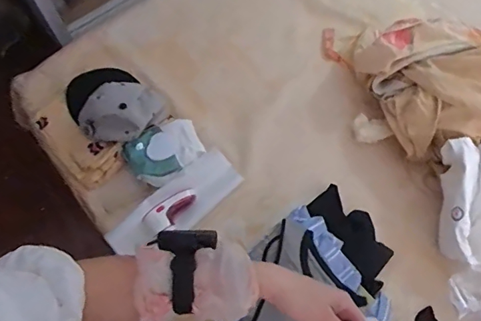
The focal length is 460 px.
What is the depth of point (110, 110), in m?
1.060
